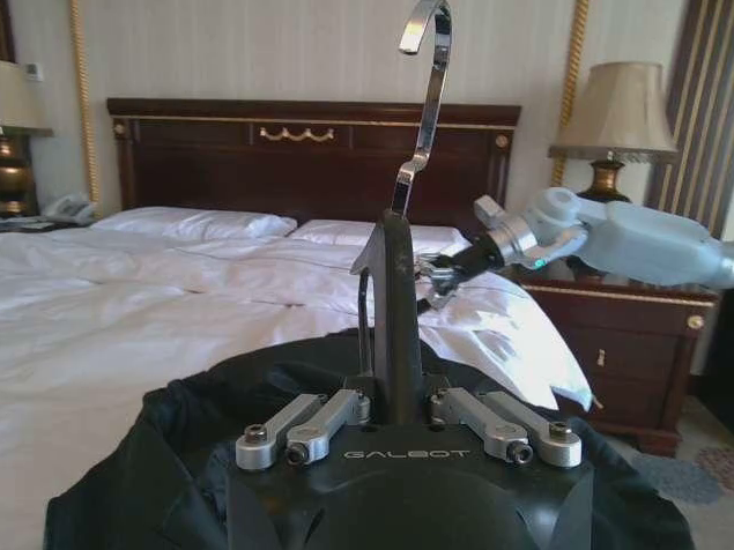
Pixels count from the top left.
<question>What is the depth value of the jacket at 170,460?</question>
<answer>roughly 1.3 feet</answer>
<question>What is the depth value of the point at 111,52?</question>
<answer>roughly 7.4 feet</answer>
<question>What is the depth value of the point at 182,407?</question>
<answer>roughly 1.6 feet</answer>
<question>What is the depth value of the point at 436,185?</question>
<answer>roughly 6.7 feet</answer>
